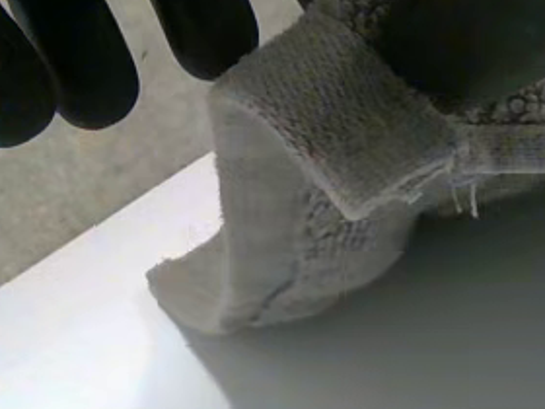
nearer to lens (pixel 74,291 / pixel 370,308):
pixel 370,308
farther one between pixel 26,148 and pixel 417,369:
pixel 26,148
Distance (pixel 26,148, pixel 129,205) (millimetres):
97
distance between pixel 74,291 and pixel 370,308 (millimetres):
267
depth reading for pixel 154,363 (millimetres):
397
